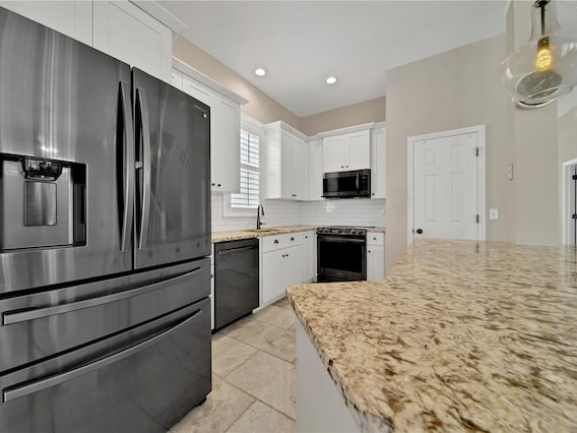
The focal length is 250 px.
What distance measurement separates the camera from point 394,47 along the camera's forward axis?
2878 millimetres

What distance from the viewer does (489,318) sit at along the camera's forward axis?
0.48 meters

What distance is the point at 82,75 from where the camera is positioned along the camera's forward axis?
36.1 inches

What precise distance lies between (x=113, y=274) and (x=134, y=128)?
0.64 meters

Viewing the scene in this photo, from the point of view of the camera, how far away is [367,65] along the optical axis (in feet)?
10.5

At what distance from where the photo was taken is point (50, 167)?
86 cm

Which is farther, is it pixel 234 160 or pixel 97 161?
pixel 234 160

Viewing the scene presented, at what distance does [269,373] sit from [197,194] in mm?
1363

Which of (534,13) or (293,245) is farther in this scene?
(293,245)

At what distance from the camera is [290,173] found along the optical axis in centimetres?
394

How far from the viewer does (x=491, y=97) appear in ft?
9.04

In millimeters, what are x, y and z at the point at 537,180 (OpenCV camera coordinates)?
(1853, -270, 1877)

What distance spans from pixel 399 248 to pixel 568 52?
7.99 ft

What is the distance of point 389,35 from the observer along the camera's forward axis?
268 centimetres

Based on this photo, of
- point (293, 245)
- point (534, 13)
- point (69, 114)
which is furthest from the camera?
point (293, 245)

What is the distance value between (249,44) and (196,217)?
2393mm

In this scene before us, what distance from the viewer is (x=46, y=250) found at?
2.72 ft

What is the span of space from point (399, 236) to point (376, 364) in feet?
10.5

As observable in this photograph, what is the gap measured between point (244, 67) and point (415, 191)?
2.73m

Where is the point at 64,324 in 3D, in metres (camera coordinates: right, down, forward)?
(-0.81, 0.39, 0.86)

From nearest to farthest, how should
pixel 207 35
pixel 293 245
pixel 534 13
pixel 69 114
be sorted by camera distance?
pixel 69 114 → pixel 534 13 → pixel 207 35 → pixel 293 245

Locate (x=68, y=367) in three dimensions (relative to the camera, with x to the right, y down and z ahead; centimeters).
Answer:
(-81, 55, 88)

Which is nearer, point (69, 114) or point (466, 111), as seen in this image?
point (69, 114)
